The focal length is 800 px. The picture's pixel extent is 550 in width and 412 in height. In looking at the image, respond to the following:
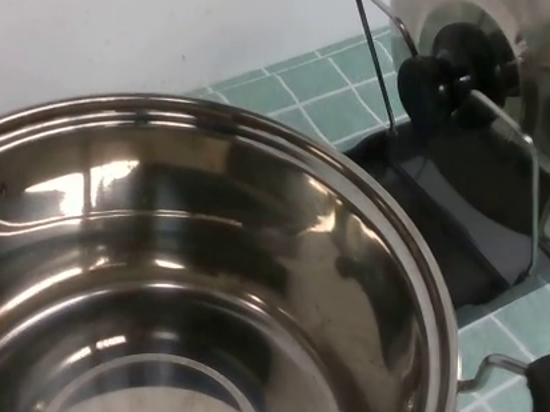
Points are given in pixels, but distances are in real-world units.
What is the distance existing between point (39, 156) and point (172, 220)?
78mm

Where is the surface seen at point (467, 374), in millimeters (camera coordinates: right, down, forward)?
(111, 97, 459)

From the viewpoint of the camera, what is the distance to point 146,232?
1.424 ft

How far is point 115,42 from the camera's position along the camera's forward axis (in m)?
0.52

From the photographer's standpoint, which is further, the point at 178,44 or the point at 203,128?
the point at 178,44

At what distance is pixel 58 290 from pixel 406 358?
0.19m

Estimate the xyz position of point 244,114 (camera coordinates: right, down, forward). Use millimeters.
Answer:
(-15, -45, 395)

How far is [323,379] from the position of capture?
16.27 inches

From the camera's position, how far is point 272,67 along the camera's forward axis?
2.036 ft

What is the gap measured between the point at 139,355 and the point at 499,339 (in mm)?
211

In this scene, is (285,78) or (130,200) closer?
(130,200)

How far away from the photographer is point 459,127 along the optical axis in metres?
0.45

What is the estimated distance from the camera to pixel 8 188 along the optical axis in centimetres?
38.6

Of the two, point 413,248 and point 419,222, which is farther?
point 419,222

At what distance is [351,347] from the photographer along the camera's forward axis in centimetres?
39.9

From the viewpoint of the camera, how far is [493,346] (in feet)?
1.55

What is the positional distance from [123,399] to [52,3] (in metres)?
0.23

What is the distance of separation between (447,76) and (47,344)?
25.3 centimetres

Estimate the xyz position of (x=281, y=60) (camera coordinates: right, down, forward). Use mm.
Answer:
(5, -112, 621)

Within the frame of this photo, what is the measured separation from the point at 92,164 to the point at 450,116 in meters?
0.19

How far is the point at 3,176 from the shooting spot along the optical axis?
1.249 ft
